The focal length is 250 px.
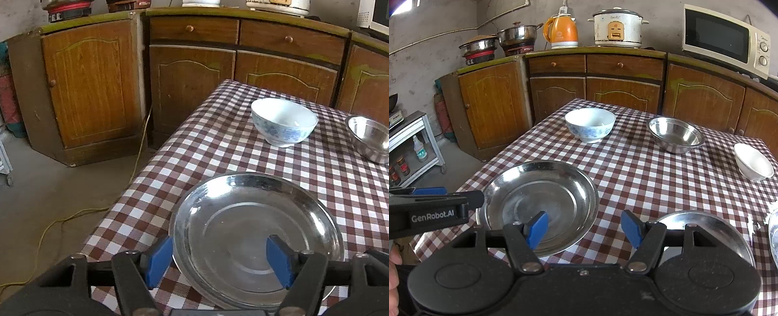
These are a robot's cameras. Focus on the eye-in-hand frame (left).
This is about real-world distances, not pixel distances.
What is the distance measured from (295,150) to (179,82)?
2.200 feet

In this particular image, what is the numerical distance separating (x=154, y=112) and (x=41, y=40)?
62.2 cm

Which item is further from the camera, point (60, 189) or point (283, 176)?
point (60, 189)

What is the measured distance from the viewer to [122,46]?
0.916 metres

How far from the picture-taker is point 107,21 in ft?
2.743

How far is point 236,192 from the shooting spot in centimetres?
34.2

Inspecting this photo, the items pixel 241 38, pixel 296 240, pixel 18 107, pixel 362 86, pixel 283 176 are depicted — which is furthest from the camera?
pixel 18 107

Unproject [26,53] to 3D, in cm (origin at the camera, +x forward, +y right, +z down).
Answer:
(86.4, -77.6, -49.4)

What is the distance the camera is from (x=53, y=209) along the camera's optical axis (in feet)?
2.980

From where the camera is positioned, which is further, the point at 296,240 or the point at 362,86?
the point at 362,86

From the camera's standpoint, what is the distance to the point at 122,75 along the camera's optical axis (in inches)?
38.84

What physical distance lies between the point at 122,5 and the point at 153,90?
1.514ft

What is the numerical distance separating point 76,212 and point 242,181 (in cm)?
79.7

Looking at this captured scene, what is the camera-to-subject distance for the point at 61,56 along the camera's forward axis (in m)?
0.841

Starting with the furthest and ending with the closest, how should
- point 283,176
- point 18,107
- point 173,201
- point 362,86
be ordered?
point 18,107, point 362,86, point 283,176, point 173,201

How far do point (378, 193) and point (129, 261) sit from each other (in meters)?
0.443

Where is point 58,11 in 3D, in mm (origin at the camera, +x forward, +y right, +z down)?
(934, -687, -733)

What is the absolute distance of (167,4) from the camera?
3.555ft

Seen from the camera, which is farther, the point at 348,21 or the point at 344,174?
the point at 348,21

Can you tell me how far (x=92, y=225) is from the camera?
856mm

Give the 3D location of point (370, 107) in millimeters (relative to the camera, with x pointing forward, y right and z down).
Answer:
(703, 609, -198)

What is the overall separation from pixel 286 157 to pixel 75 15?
3.952 ft

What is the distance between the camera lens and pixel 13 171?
1125 millimetres
